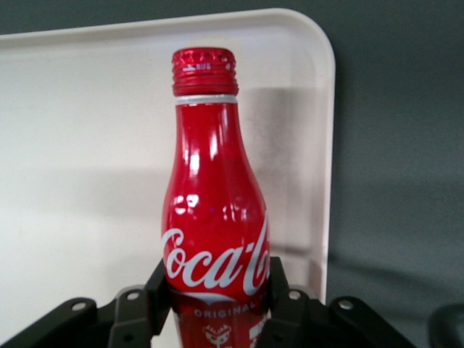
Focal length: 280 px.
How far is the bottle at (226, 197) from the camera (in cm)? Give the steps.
Real size ≈ 4.0 cm
Edge pixels: (165, 197), (262, 197)
Apparent size = 262 − 165 = 97 px
Distance = focal length × real size ÷ apparent size = 280 × 4.0 ÷ 97 = 11.5 cm
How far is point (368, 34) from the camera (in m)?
0.169
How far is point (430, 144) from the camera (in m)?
0.164
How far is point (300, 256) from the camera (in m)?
0.182
